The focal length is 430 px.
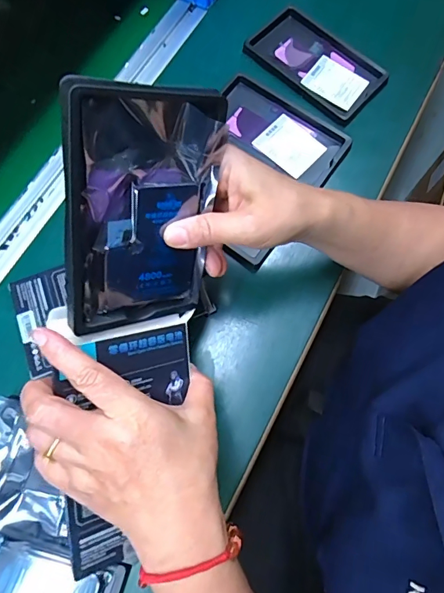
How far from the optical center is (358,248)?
34.6 centimetres

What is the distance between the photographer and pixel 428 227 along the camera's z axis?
36.9cm

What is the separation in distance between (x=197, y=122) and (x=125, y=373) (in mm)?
178

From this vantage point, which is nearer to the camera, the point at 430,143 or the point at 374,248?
the point at 374,248

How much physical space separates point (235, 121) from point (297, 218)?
0.793ft

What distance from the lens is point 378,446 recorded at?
0.269m

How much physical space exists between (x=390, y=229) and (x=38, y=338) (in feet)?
0.914

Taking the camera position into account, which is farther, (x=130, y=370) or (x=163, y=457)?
(x=130, y=370)

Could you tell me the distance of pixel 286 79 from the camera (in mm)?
484

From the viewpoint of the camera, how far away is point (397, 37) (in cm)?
72.6

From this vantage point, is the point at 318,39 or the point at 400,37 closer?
the point at 318,39

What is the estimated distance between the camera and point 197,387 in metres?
0.333

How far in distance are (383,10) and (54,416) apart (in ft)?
2.521

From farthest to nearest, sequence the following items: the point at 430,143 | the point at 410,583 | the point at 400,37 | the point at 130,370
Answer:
the point at 430,143, the point at 400,37, the point at 130,370, the point at 410,583

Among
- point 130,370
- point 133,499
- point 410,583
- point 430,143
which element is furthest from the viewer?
point 430,143

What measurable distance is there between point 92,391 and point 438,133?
127.4cm

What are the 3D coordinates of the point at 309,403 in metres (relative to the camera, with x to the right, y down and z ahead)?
(0.098, 0.117, 0.481)

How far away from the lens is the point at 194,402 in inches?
12.63

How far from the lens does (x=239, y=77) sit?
1.565 feet

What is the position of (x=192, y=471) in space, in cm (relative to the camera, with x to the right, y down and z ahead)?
(-1.7, 10.8, 28.3)

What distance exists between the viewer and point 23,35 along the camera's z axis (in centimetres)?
69.2

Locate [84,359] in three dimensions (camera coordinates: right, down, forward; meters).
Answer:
(-0.084, 0.038, 0.281)
